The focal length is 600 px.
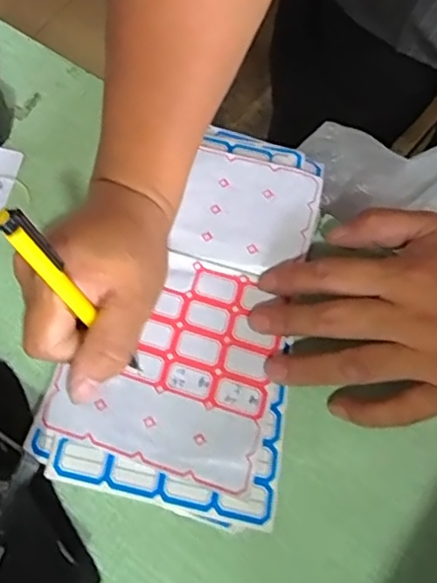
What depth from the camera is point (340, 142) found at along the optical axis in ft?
1.493

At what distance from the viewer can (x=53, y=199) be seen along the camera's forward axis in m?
0.382

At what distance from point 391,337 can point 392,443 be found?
60 millimetres

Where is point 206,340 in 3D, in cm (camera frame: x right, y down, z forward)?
(-0.9, 2.7, 35.4)

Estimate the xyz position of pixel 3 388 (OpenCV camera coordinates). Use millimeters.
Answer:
(-122, 54, 333)

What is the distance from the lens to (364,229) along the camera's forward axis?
0.357 m

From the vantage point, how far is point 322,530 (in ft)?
1.074

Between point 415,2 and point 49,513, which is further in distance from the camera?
point 415,2

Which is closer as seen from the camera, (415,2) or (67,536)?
(67,536)

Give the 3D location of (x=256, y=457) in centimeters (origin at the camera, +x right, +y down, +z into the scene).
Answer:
(1.8, 8.5, 33.5)

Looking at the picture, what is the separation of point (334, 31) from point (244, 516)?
0.530m

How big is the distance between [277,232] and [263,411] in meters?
0.106

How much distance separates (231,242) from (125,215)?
8.6 centimetres

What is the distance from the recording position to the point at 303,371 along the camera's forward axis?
0.337 meters

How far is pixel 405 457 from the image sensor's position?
34.2cm

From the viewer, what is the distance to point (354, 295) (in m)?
0.330

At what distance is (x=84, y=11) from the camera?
1.254m

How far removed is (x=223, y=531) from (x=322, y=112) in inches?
19.34

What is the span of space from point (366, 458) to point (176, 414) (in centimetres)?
10.1

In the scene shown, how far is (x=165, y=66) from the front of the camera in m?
0.294
